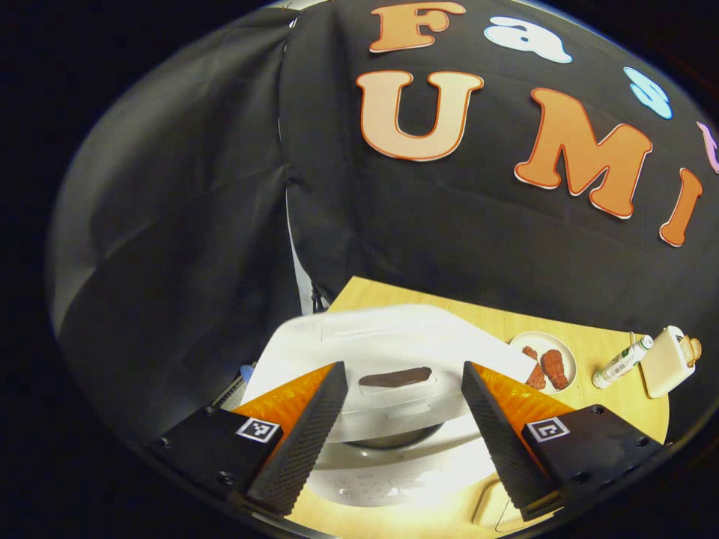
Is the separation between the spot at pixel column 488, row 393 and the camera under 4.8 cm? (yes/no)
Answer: No
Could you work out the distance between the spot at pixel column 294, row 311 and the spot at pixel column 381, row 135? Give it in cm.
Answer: 89.6
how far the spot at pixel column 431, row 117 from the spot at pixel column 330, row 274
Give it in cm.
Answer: 73.9
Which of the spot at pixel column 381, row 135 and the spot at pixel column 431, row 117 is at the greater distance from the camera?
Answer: spot at pixel column 381, row 135
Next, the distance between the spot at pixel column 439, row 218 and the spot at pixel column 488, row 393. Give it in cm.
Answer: 56.9
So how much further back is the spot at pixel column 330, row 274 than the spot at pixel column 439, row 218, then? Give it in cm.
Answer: 38.2
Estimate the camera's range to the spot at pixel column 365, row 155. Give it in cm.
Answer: 60.1
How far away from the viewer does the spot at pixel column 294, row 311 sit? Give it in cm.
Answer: 108.5
